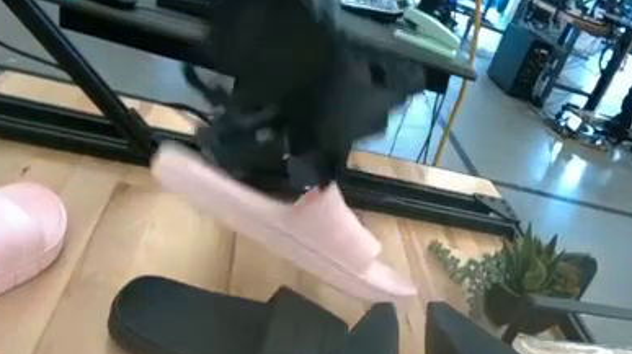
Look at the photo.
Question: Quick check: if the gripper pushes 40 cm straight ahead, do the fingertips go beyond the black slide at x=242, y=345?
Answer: Yes

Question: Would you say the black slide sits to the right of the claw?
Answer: No

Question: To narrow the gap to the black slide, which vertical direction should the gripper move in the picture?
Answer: Down

